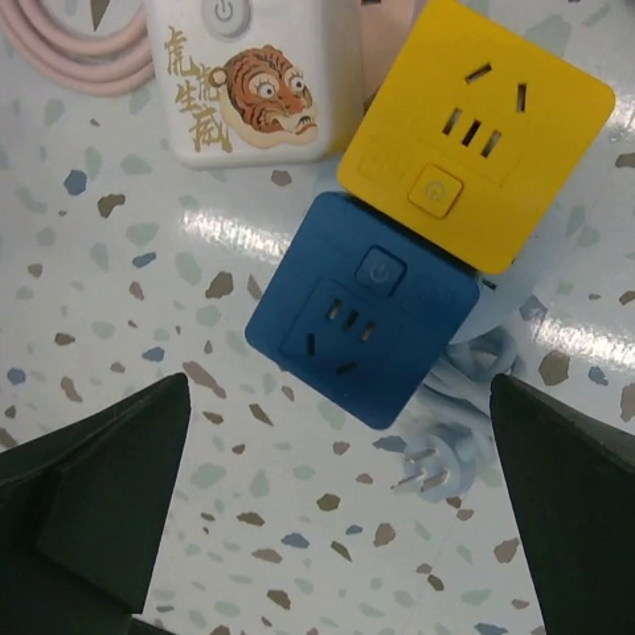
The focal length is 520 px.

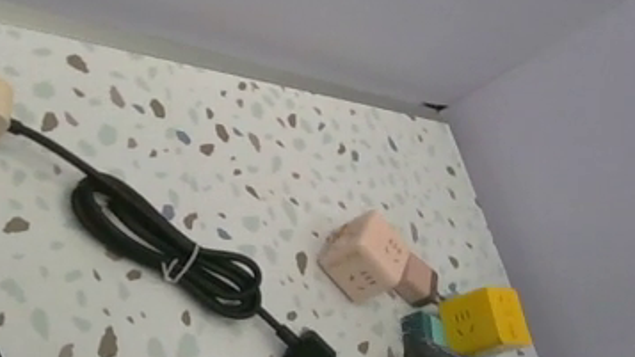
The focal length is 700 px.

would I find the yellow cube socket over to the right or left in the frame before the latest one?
right
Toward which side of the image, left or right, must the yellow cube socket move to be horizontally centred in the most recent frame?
left
